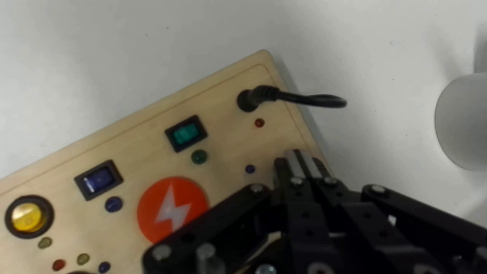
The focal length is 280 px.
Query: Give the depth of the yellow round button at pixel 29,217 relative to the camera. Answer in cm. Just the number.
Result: 14.5
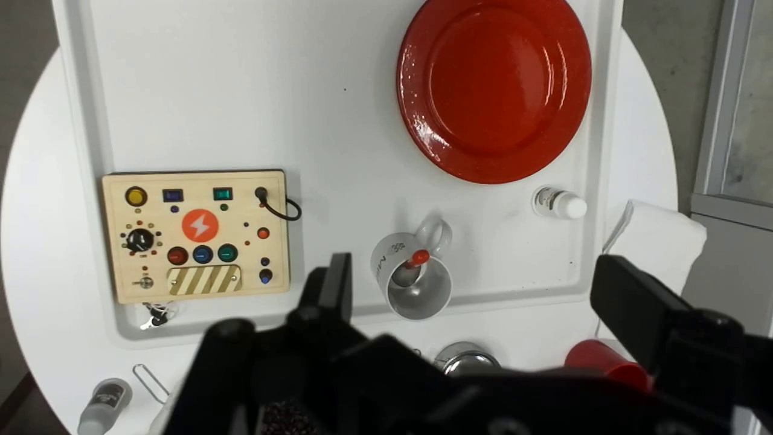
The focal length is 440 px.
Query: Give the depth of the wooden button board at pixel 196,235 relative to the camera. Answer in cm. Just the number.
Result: 50.6
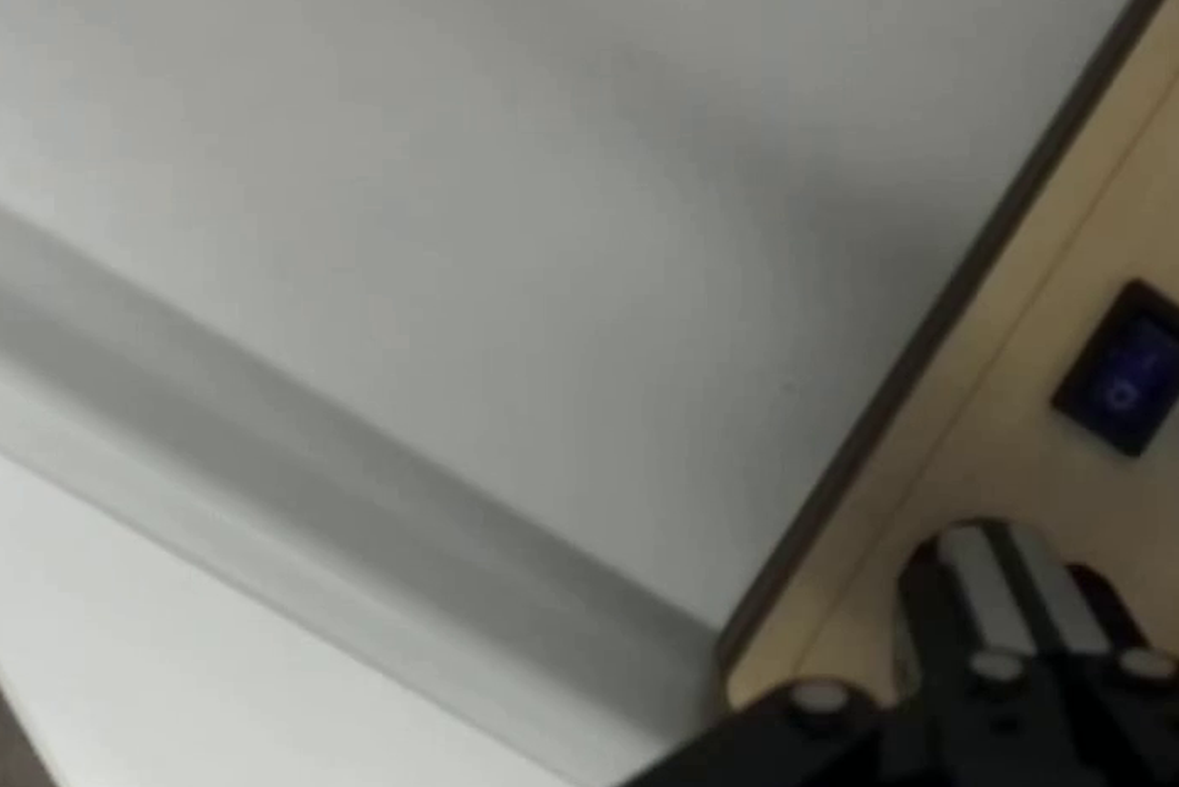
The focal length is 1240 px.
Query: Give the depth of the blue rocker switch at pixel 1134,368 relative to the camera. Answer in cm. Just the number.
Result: 17.1
